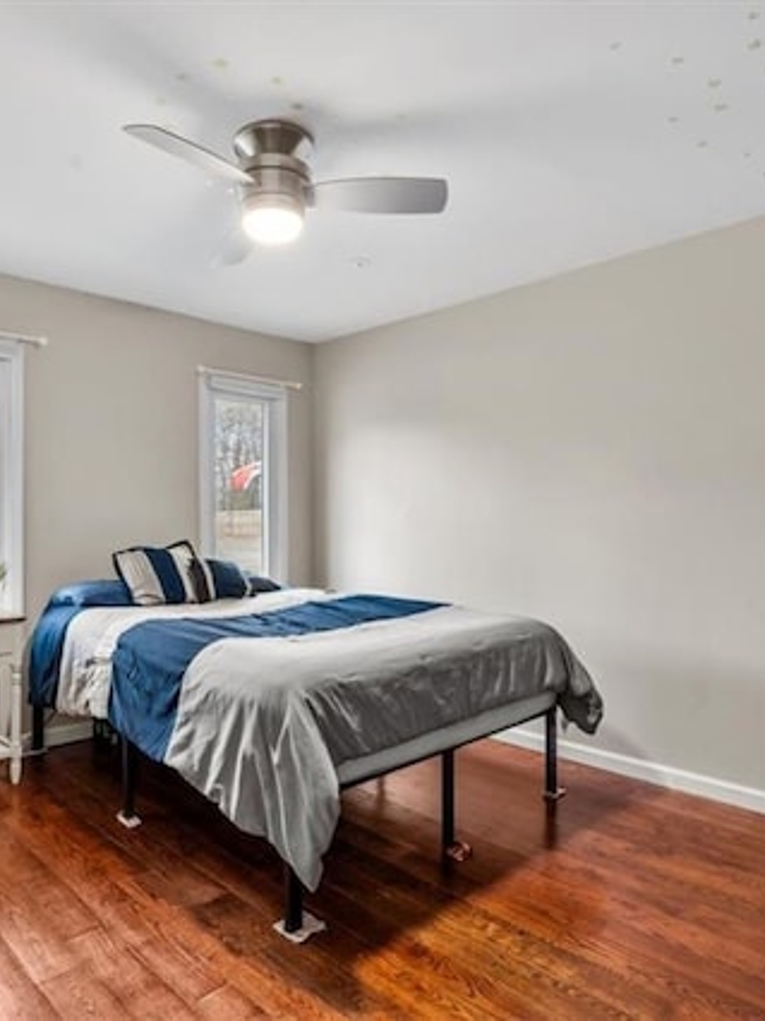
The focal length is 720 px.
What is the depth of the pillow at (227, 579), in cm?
383.9
